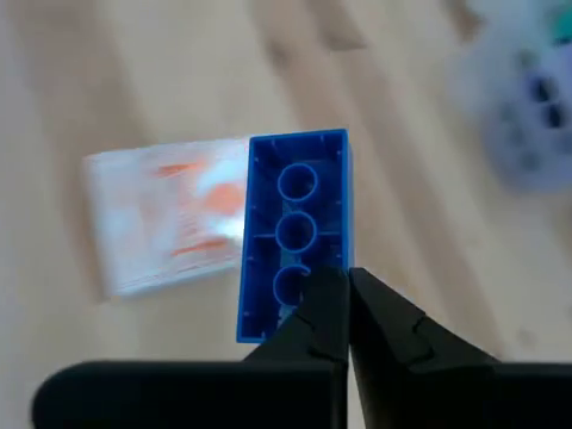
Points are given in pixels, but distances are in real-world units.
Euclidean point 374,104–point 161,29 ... 145 mm.
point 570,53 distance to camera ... 229 mm.
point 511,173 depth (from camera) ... 279 mm.
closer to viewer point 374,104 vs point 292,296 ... Point 292,296.
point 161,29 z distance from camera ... 238 mm.
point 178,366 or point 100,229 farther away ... Point 100,229.
